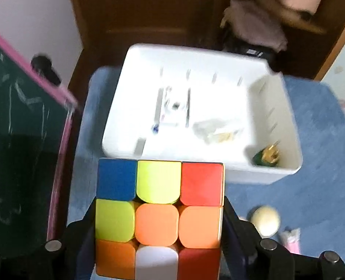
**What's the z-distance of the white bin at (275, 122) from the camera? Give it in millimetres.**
414 mm

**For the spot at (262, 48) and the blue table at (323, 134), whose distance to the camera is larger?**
the spot at (262, 48)

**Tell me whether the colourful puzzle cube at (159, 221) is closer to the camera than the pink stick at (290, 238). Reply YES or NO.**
YES

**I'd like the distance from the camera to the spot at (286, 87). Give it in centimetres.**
51 cm

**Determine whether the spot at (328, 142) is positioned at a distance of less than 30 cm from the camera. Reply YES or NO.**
NO

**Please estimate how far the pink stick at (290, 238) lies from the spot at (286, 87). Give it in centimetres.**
37 cm

